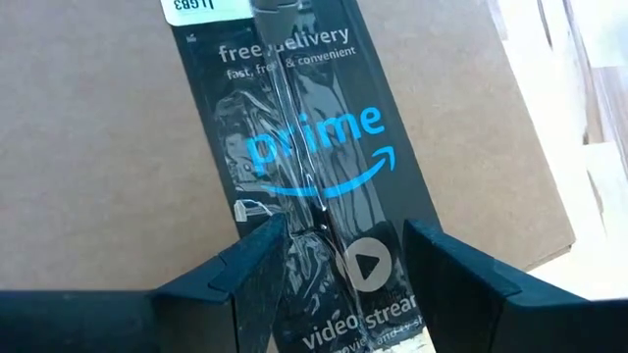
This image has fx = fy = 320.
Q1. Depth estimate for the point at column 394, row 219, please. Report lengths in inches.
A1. I'd say 4.8in.

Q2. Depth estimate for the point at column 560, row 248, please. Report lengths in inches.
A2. I'd say 5.4in.

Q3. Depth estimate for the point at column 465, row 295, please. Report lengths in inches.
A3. I'd say 2.6in.

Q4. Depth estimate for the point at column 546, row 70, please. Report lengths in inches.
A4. I'd say 11.0in.

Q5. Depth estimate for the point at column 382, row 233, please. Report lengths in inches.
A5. I'd say 4.7in.

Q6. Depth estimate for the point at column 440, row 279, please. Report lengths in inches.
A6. I'd say 3.1in.

